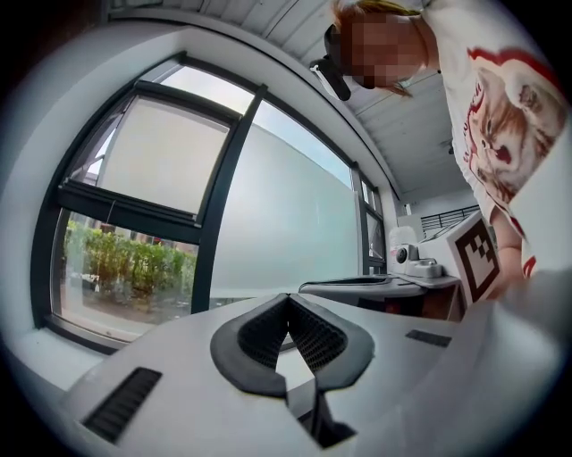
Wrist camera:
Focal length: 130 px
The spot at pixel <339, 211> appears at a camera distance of 147.8 cm.
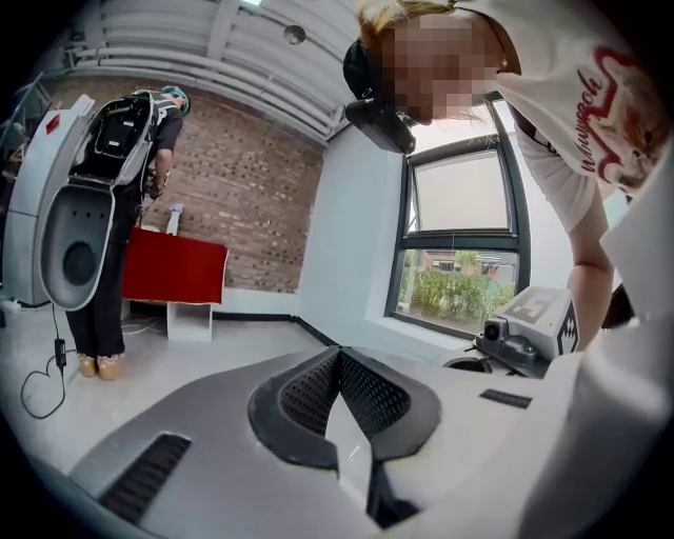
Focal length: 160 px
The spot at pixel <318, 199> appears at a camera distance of 206.1 cm.
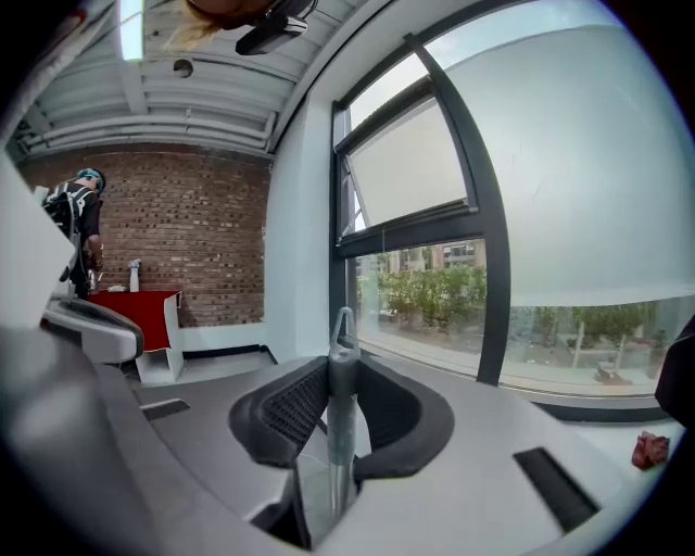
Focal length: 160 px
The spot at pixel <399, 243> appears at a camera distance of 76.0 cm.
